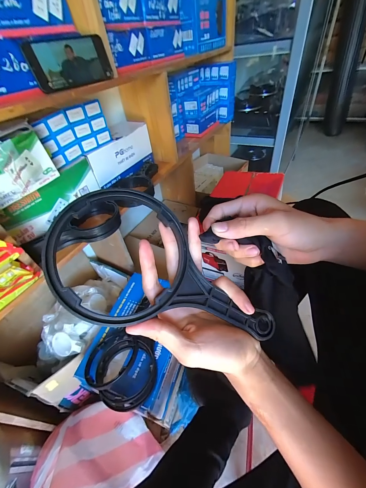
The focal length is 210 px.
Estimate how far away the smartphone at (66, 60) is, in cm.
44.1
